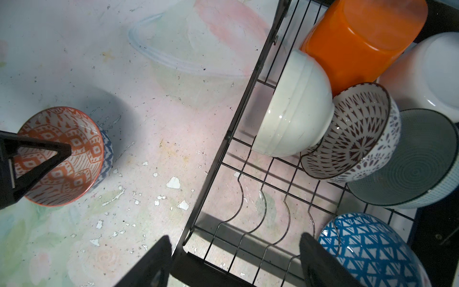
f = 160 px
What's the move from fingertips to the orange bowl at <360, 42>, per gripper axis? Give it in cm. Roughly is fine. Leave out the unit. Use signs: + is right and down and forward.
Answer:
(13, -11, 14)
What's the move from fingertips to the brown-patterned bowl at <360, 131>, per gripper axis? Give it in cm. Roughly is fine. Leave out the unit. Count right and down and forward as positive.
Answer:
(16, -1, 13)
What's the move from fingertips to the blue-and-white bowl at <367, 248>, per gripper axis? Give it in cm. Roughly is fine. Leave out the unit. Count right and down and forward as positive.
Answer:
(16, 9, 6)
What's the move from fingertips to the white bowl at <290, 106>, per gripper axis? Give it in cm. Roughly is fine. Leave out the unit. Count right and down and forward as positive.
Answer:
(5, -5, 9)
Am I to the right of the grey ribbed bowl at <417, 161>, meaning I should slide left?
Answer:
No.
Left or right: where is the orange-red patterned bowl at <85, 160> relative to the jaws?
Answer:
left
How far should the end effector advance along its axis to be level with the grey ribbed bowl at <417, 161>? Give it in cm. Roughly is fine. Leave out the unit.
Answer:
9
